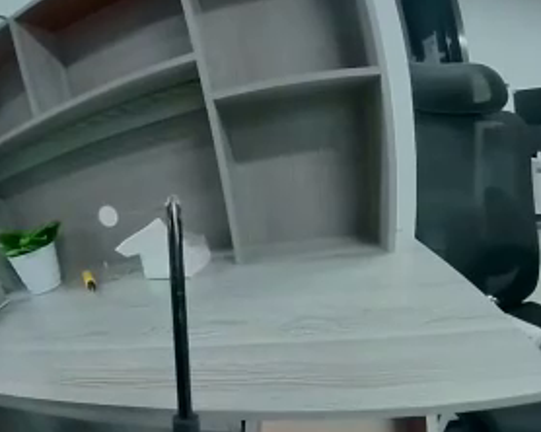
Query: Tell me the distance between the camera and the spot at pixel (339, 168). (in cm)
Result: 59.4 centimetres
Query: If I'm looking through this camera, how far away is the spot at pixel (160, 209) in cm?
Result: 61.6 centimetres
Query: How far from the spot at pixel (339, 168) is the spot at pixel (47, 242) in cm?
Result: 60.6 centimetres
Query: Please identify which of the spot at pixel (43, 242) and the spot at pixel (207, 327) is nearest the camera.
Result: the spot at pixel (207, 327)
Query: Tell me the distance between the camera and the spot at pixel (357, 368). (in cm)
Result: 23.1 centimetres
